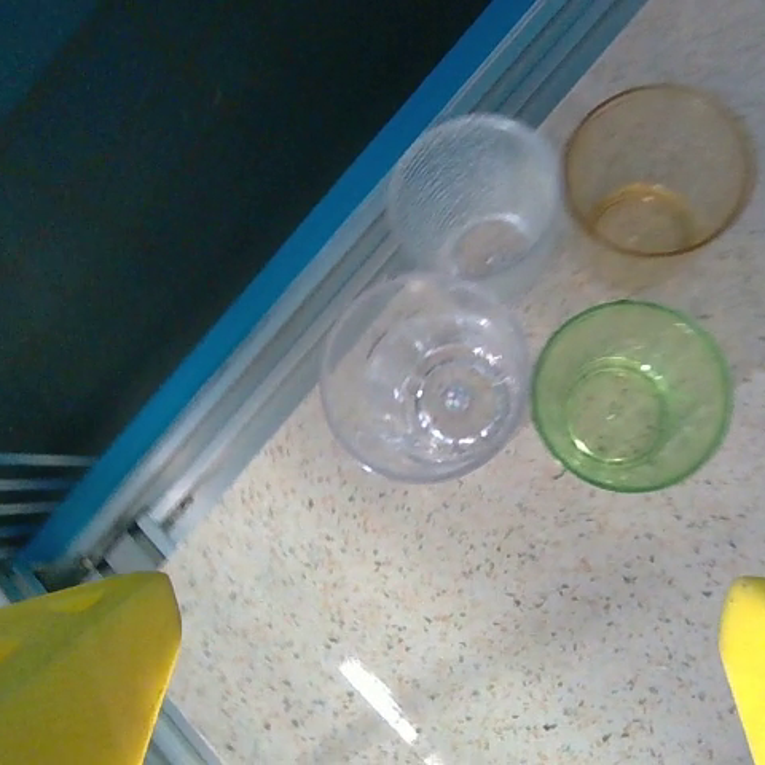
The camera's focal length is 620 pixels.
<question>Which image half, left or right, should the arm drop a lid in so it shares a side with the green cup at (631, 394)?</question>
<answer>right</answer>
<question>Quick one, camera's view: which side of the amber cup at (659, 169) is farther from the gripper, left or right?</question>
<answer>right</answer>
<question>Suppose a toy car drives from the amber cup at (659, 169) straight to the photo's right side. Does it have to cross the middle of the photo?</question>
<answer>no</answer>
